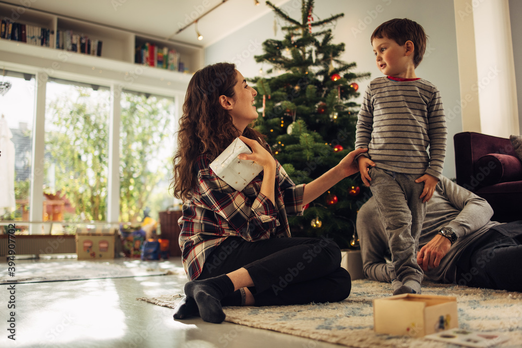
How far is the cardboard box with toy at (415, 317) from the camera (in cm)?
86.5
